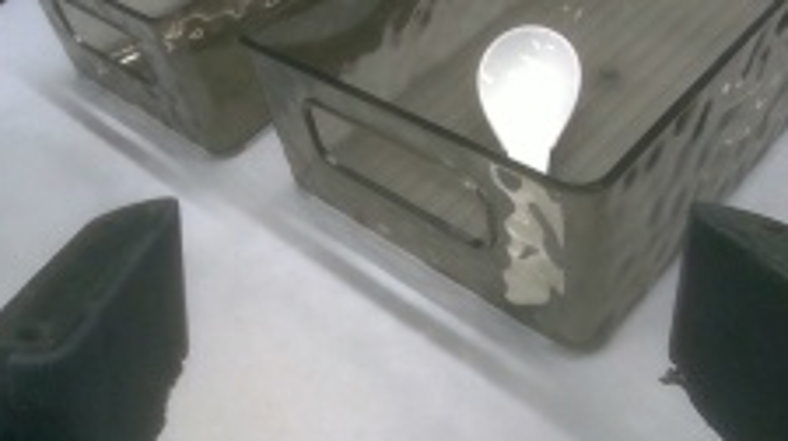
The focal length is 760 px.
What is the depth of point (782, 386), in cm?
7.6
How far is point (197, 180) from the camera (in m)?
0.347
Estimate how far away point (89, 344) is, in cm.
6.7
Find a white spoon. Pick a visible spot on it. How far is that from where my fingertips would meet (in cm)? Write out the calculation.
Where the fingertips would meet: at (419, 241), depth ~ 11.2 cm
White spoon: at (527, 82), depth ~ 31.8 cm
Ahead = object depth - fingertip depth = 31.8 - 11.2 = 20.6 cm
Right of the fingertips ~ 6.1 cm
Down from the fingertips ~ -5.4 cm
Distance = sqrt(ahead**2 + right**2 + down**2) = sqrt(20.6**2 + 6.1**2 + (-5.4)**2) = 22.2 cm
